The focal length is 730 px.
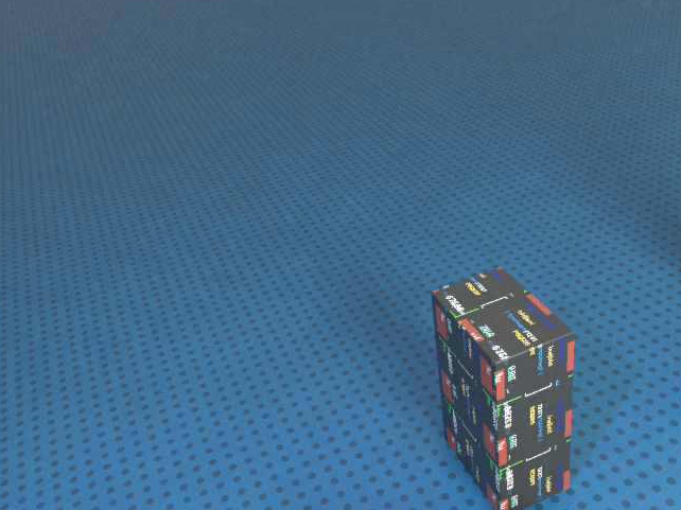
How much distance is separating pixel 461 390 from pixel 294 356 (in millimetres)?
253

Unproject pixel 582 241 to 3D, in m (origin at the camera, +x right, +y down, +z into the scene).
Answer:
(0.295, -0.017, 0.880)

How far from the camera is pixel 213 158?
4.046ft

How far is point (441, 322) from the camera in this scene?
1.854 feet

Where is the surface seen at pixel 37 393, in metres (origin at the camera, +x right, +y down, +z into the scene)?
(-0.321, 0.147, 0.789)

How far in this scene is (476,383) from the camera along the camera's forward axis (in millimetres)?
534

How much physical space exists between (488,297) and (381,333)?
0.256 metres

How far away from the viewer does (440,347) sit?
0.586 meters

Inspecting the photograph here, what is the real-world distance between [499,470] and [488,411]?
5.2 centimetres

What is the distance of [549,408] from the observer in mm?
534

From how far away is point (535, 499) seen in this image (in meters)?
0.583

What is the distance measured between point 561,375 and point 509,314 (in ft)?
0.185

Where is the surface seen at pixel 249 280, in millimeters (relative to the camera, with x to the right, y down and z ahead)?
(-112, 31, 912)

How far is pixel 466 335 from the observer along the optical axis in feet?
1.720

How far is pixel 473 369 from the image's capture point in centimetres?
53.2

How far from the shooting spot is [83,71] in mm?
1760
